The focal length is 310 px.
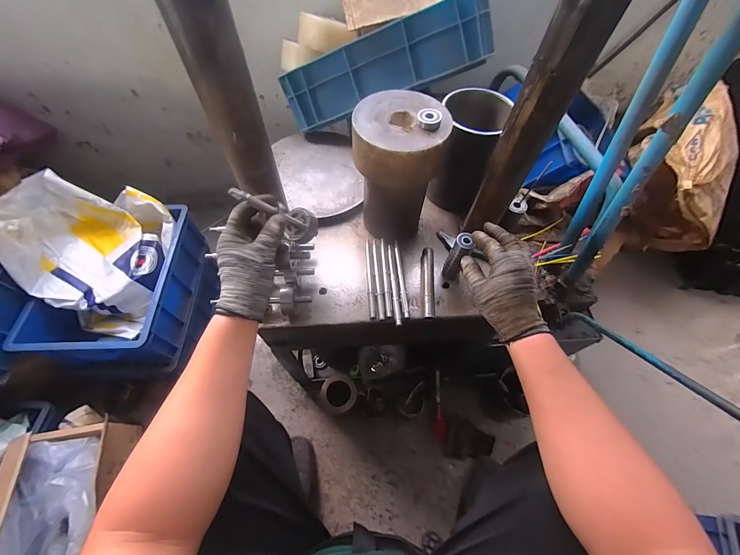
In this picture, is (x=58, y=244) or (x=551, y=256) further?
(x=58, y=244)

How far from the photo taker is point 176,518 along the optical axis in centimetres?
31.6

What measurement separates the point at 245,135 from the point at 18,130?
861mm

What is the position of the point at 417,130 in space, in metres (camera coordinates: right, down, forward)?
(0.069, -0.213, 0.451)

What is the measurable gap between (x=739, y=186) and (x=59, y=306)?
196.6 cm

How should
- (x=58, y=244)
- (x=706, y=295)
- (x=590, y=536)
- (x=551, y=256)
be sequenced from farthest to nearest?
1. (x=706, y=295)
2. (x=58, y=244)
3. (x=551, y=256)
4. (x=590, y=536)

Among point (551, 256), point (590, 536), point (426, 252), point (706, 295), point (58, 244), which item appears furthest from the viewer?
point (706, 295)

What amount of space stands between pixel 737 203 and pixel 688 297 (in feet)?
1.077

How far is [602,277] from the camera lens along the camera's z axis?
1066mm

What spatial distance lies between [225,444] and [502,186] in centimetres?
53.4

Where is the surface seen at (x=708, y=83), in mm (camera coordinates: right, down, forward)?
(394, -225, 362)

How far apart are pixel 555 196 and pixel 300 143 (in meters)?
0.595

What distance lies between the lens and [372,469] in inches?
31.64

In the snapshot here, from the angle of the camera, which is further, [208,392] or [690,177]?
[690,177]

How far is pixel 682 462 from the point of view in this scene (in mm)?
874

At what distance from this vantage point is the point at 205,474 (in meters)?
0.343

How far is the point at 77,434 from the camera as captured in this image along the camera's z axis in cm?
62.0

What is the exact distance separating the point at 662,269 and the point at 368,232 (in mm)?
1113

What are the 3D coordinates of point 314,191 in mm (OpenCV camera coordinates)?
(-115, -180, 651)

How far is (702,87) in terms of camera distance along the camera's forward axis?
364 mm

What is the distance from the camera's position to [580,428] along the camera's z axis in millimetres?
343

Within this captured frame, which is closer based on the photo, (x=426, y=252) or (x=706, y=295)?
(x=426, y=252)

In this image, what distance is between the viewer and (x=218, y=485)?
353 millimetres
